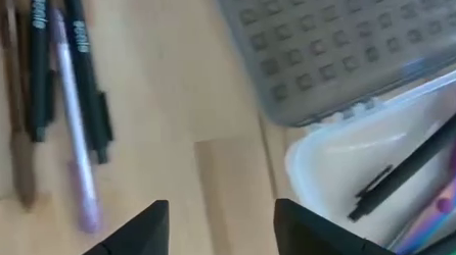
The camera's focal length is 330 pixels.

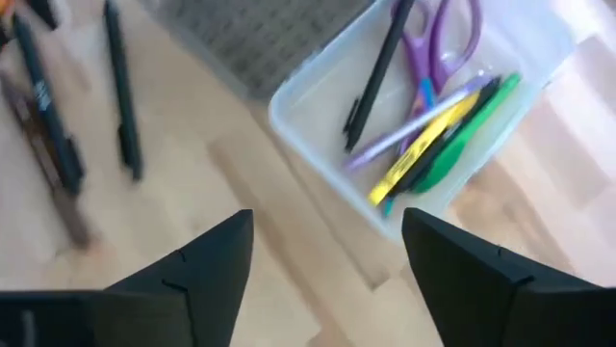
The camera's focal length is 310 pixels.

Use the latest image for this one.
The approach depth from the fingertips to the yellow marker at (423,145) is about 13 cm.
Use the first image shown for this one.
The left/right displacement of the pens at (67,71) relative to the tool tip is 9 cm left.
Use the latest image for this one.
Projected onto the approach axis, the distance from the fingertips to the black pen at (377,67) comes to 16 cm.
